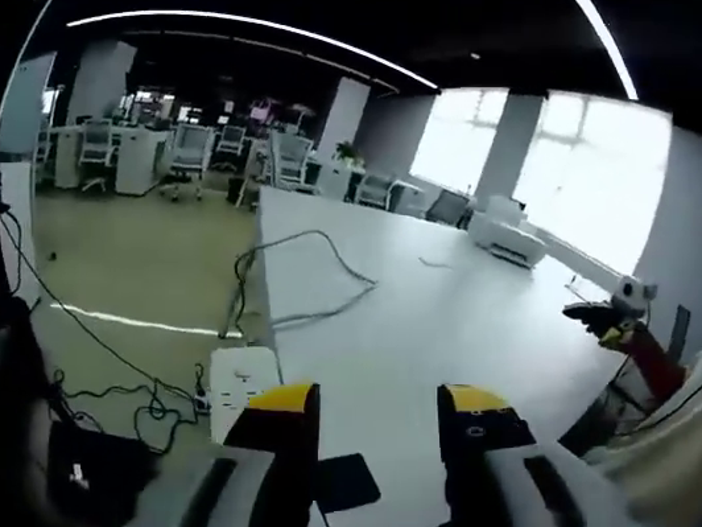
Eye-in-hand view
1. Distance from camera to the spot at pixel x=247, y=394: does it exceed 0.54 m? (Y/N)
N
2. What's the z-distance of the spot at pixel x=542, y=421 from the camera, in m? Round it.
0.28 m
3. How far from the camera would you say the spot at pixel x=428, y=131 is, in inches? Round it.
176 in
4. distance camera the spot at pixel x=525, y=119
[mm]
2651 mm
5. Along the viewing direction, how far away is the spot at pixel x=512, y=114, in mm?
2825 mm
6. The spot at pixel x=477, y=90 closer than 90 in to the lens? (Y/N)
N
